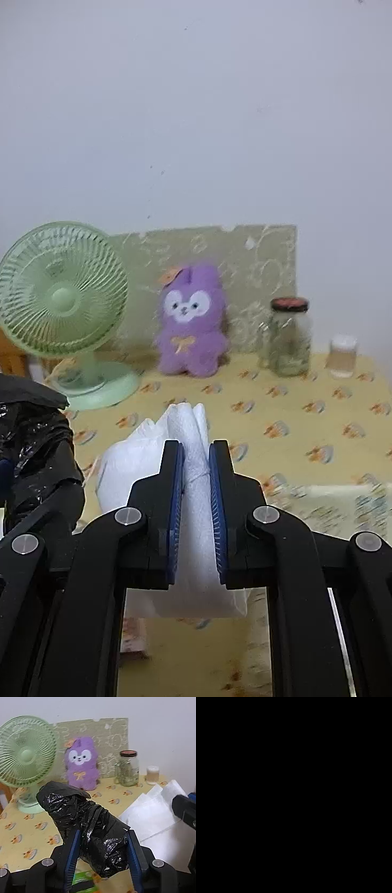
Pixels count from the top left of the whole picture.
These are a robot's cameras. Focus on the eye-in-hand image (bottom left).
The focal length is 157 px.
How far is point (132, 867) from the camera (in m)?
0.084
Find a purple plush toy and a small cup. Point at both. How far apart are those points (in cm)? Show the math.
Purple plush toy: pixel (81, 765), depth ≈ 60.2 cm
Small cup: pixel (153, 775), depth ≈ 63.4 cm
Gap across the image ≈ 29.9 cm
Depth gap = 63.4 − 60.2 = 3.2 cm
Straight-line distance = √(gap across the image² + depth gap²) = √(29.9² + 3.2²) = 30.1 cm
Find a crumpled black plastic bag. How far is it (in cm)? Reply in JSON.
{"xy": [84, 818], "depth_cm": 12.4}
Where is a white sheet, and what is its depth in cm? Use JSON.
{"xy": [153, 811], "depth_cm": 13.5}
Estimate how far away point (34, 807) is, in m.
0.517
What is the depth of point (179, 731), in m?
0.667
